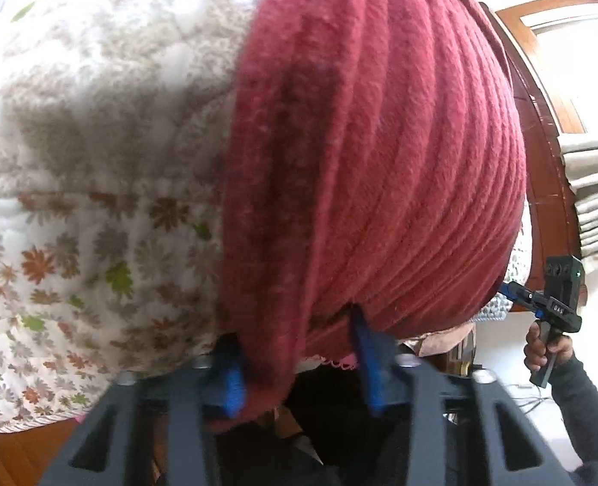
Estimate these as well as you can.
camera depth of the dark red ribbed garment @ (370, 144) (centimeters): 7.1
